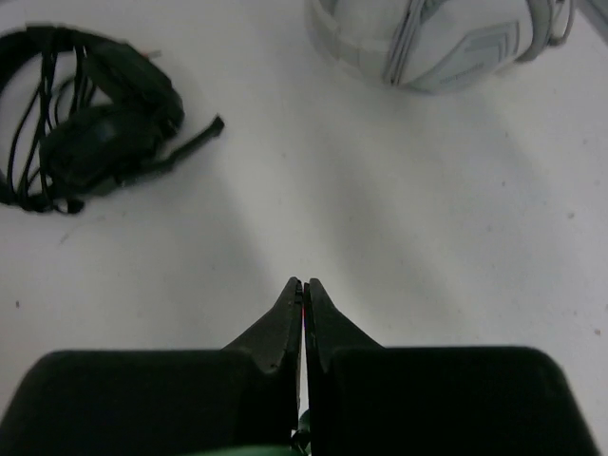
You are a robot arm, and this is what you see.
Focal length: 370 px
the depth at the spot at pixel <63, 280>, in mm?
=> 315
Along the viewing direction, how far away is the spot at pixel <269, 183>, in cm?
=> 34.4
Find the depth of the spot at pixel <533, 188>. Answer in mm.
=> 356
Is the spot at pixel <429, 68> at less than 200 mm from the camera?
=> no
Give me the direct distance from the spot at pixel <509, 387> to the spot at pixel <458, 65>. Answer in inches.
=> 13.5
